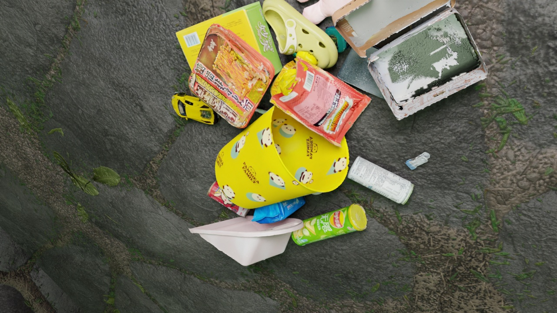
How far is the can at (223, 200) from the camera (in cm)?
120.7
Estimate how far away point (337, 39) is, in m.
0.792
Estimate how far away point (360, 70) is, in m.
0.806
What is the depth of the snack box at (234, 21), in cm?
90.1
